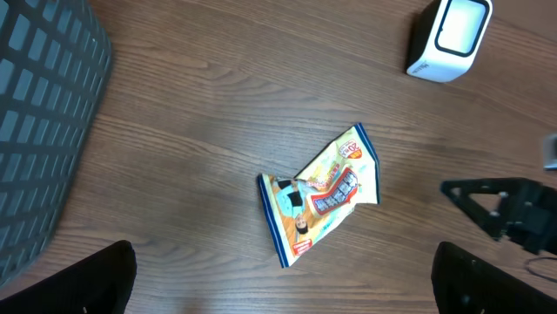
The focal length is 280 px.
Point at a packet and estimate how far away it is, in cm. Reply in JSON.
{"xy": [310, 201], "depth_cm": 42.2}
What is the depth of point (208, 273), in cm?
43.4
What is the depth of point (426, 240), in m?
0.50
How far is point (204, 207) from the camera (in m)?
0.44
